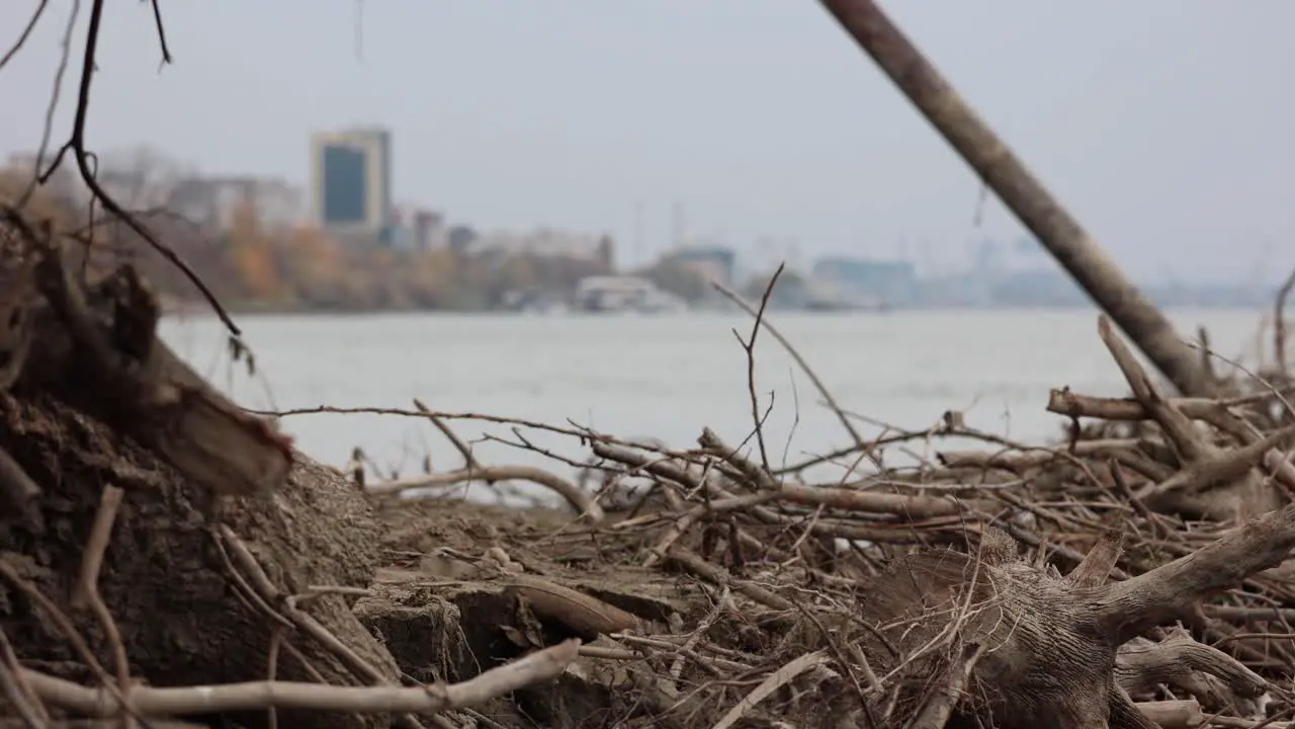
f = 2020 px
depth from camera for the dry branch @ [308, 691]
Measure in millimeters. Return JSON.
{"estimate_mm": 3057}
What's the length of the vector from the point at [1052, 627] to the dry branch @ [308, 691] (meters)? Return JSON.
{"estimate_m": 1.489}
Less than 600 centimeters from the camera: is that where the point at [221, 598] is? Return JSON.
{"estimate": true}
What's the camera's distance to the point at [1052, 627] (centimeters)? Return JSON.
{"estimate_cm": 382.1}
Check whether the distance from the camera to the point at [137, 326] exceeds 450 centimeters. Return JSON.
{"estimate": false}
